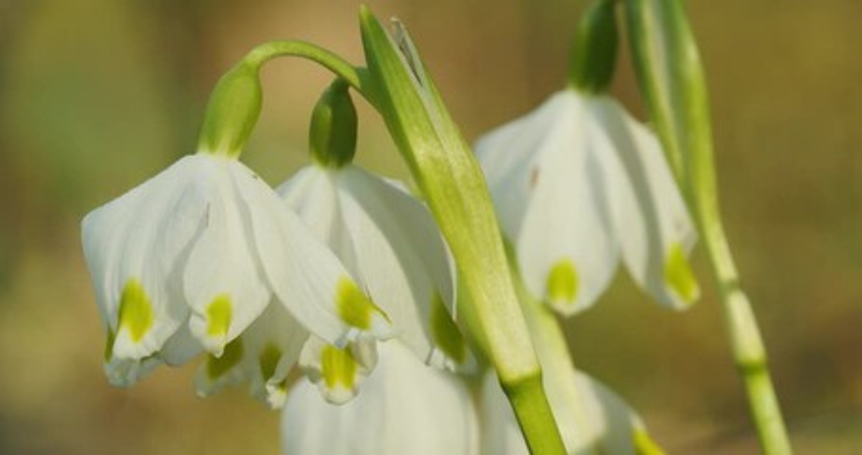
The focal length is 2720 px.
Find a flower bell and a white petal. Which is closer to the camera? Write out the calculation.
Flower bell: at (215, 258), depth ≈ 20.3 cm
White petal: at (569, 215), depth ≈ 24.7 cm
Compare the depths: 20.3 < 24.7
Closer to the camera: flower bell
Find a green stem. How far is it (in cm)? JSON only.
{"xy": [315, 57], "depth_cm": 20.7}
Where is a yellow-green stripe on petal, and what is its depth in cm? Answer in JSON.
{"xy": [446, 330], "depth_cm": 21.3}
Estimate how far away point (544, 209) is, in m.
0.247
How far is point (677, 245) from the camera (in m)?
0.250
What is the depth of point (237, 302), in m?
0.202
